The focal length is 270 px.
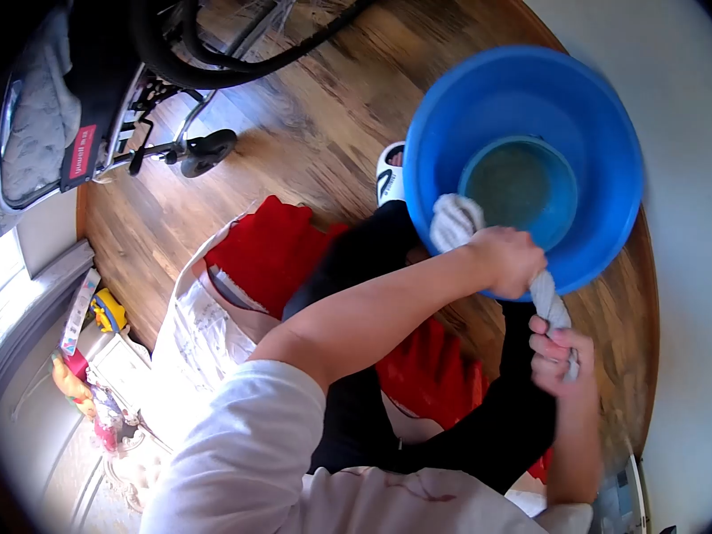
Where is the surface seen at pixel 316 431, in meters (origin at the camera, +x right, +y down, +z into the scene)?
(-0.033, 0.127, 0.183)

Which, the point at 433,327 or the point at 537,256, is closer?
the point at 537,256

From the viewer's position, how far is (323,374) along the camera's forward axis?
0.224m

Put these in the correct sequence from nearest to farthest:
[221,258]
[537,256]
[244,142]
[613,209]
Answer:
[537,256] → [221,258] → [613,209] → [244,142]

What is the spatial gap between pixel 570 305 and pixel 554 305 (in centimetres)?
73.9

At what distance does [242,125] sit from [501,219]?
2.538ft

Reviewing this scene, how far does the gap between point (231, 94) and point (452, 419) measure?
3.688 feet

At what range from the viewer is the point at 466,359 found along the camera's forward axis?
806 mm

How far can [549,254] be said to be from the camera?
612mm

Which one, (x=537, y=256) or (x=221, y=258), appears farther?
(x=221, y=258)

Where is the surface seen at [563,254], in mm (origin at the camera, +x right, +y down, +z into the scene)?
(575, -39, 596)

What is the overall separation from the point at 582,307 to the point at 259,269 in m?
1.048

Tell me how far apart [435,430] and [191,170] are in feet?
2.967

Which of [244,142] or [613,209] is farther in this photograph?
[244,142]

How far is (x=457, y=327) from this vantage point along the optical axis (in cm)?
85.8

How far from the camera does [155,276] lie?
116.0cm

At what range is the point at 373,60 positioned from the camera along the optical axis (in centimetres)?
53.8

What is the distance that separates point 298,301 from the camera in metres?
0.322

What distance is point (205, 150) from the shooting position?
574 mm

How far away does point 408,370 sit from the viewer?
2.094ft

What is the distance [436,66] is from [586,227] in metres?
0.578

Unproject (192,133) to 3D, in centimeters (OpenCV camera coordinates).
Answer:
(-57.0, -45.5, 72.9)

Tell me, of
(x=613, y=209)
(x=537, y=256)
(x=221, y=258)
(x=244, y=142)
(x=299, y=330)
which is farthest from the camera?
(x=244, y=142)
